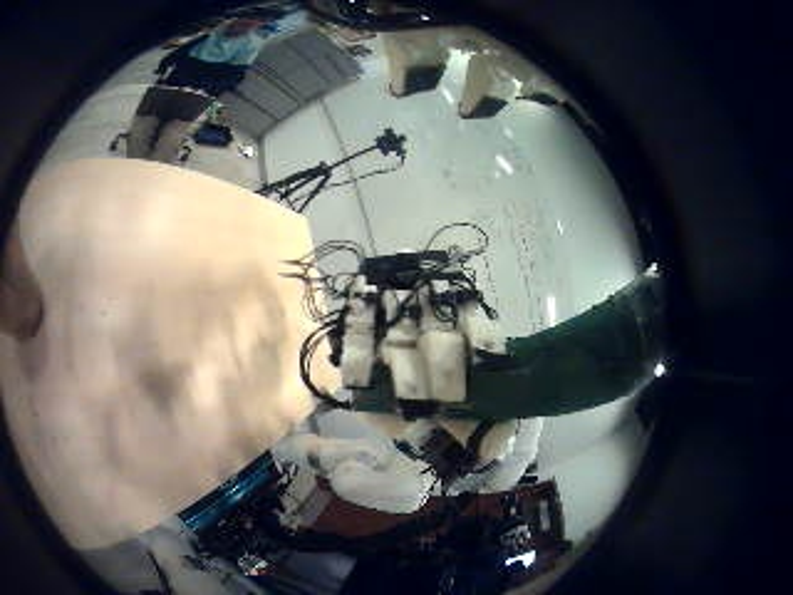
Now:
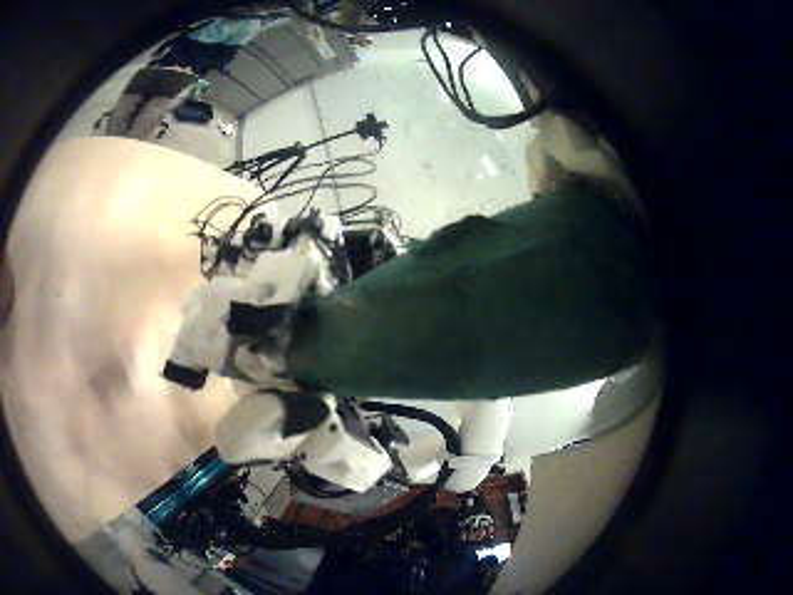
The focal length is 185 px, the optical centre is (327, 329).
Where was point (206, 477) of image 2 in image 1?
[249, 486]
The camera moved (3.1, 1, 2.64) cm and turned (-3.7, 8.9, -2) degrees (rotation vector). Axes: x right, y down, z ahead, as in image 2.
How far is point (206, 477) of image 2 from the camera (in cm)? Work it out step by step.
In image 1: (249, 486)
Lens distortion: too large to triangulate
Depth by eye ≈ 34.9 cm
